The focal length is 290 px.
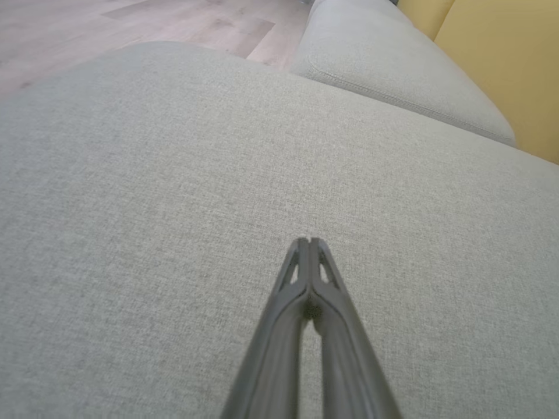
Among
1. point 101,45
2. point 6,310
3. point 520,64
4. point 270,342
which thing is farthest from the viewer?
point 101,45

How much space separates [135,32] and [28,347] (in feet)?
5.36

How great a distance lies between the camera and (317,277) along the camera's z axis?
0.08 meters

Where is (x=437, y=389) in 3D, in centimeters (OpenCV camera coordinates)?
(9.0, 10.3, 14.8)

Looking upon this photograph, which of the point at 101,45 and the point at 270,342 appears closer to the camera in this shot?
the point at 270,342

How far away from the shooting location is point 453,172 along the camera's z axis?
0.952 feet

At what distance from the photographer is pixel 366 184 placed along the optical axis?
245 mm

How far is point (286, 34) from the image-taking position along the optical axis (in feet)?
6.60

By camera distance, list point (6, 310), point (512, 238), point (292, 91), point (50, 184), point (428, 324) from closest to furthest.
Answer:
point (6, 310) < point (428, 324) < point (50, 184) < point (512, 238) < point (292, 91)

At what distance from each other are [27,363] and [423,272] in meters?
0.23

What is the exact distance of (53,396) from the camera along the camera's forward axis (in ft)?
0.41

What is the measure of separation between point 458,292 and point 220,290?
163 millimetres

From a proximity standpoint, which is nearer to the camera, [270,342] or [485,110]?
[270,342]

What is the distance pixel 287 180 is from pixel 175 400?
16.0 centimetres

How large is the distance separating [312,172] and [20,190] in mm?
198

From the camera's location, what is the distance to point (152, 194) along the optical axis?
0.649ft

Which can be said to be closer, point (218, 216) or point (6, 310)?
point (6, 310)

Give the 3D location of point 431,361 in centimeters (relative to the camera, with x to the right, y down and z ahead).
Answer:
(9.1, 9.1, 15.6)

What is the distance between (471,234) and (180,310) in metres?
0.23

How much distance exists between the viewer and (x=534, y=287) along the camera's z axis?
0.20 meters

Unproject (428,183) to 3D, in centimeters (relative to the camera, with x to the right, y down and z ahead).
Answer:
(14.6, -2.6, 26.6)

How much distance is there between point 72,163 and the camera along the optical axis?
0.677 ft

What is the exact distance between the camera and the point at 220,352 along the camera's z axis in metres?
0.14
